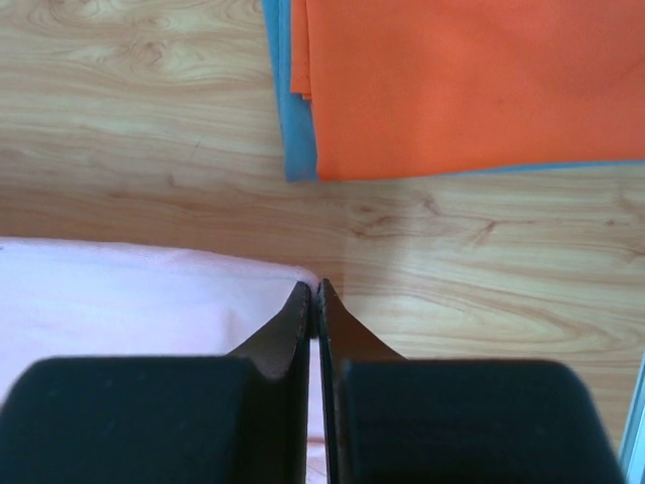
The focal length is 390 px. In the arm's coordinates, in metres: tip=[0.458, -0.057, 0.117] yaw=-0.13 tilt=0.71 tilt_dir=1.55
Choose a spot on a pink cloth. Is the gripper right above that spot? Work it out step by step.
Pink cloth: at (75, 297)
Going straight down, the gripper lands at: (331, 248)
Offset right in the picture ≈ -0.175 m
Offset up in the picture ≈ -0.036 m
Picture right, in the arm's axes = (cos(yaw), sin(yaw)) = (cos(-0.13), sin(-0.13)) = (0.992, -0.130)
Picture up, in the arm's axes = (-sin(yaw), cos(yaw)) = (0.130, 0.992)
Move = offset right · picture right + offset up · picture up = -0.175 · (0.992, -0.130) + (-0.036) · (0.130, 0.992) = (-0.178, -0.013) m
Goal = tip + move = (0.458, -0.057) + (-0.178, -0.013) = (0.280, -0.070) m
Distance to move = √((-0.178)² + (-0.013)²) = 0.178 m
Lined up (within 0.02 m)? 0.178 ≥ 0.02, so no
